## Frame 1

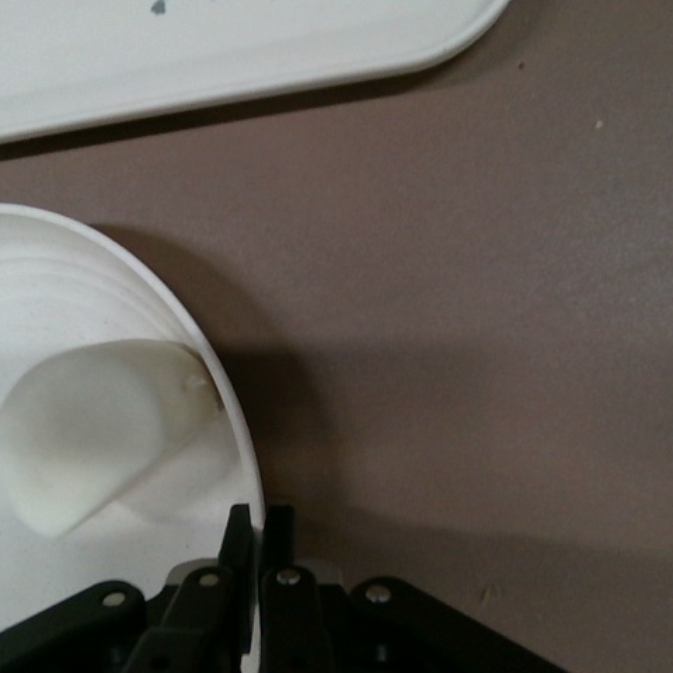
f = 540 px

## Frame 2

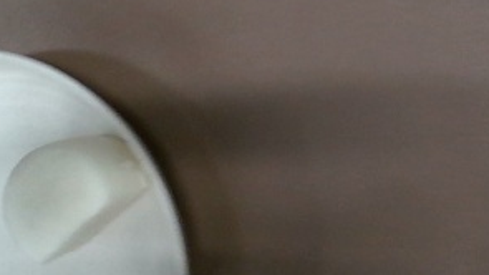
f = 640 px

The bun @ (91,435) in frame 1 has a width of 6.4 cm.
